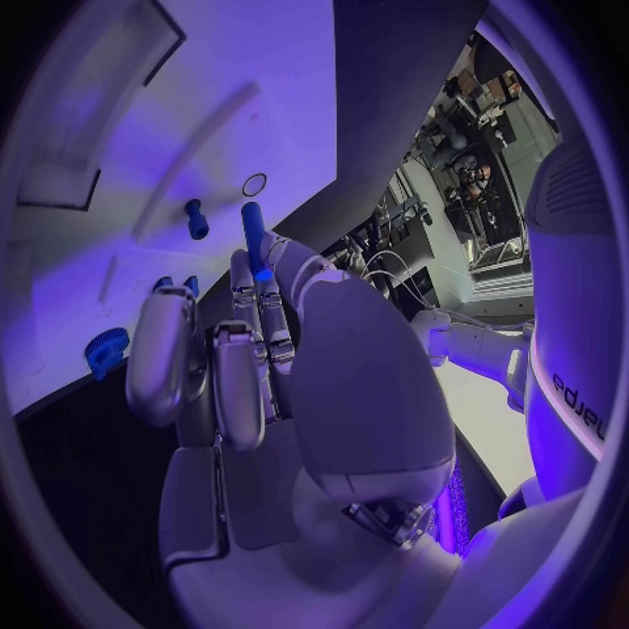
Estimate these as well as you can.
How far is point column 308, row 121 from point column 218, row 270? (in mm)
Looks like 182 mm.
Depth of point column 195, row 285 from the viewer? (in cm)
Depth: 17.9 cm.
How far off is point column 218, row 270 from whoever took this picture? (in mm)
I'd say 218 mm.
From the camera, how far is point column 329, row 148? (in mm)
The depth is 148 mm.
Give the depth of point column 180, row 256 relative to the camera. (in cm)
Its depth is about 13.5 cm.
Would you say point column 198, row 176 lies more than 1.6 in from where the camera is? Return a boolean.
true
